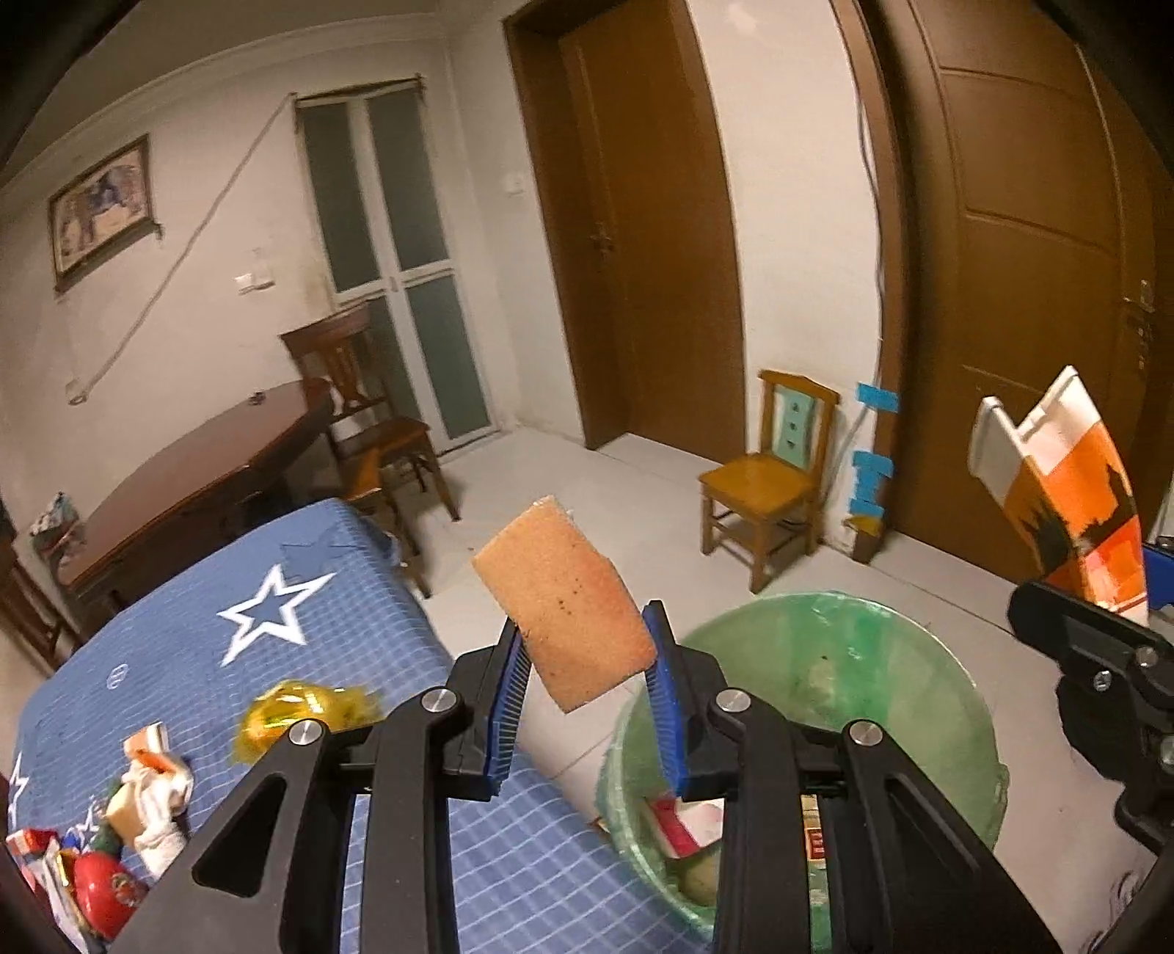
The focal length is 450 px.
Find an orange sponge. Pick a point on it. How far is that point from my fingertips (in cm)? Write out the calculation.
Where the fingertips would meet: at (585, 619), depth ≈ 13.1 cm
Orange sponge: at (564, 602), depth ≈ 10.0 cm
Ahead = object depth − fingertip depth = 10.0 − 13.1 = -3.1 cm
Right of the fingertips ≈ -0.5 cm
Down from the fingertips ≈ -1.2 cm
Straight-line distance = √(ahead² + right² + down²) = √((-3.1)² + (-0.5)² + (-1.2)²) = 3.4 cm
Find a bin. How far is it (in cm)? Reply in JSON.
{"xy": [948, 705], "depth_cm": 18.9}
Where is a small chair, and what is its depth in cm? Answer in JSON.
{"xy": [771, 483], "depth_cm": 110.4}
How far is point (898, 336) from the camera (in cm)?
78.9
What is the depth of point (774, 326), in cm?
104.3
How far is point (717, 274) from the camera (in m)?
1.264
